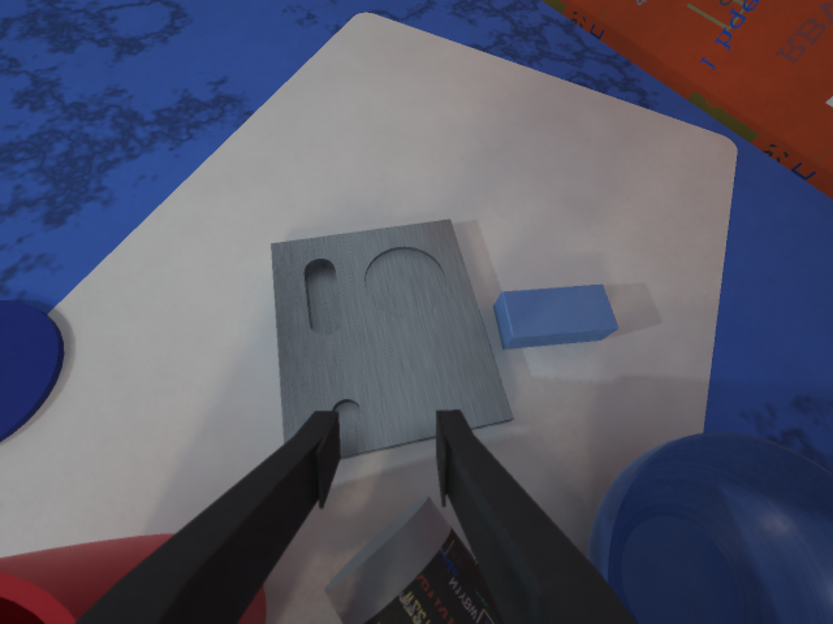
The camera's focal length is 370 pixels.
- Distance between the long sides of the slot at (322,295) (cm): 1.9
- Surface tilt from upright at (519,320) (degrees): 90
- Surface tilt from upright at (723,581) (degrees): 90
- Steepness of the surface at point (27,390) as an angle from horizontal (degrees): 0
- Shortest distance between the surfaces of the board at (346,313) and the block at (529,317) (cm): 1.0
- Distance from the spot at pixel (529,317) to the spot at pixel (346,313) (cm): 10.5
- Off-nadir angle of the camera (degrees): 25
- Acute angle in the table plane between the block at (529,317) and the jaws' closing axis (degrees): 6
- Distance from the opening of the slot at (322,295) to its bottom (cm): 1.0
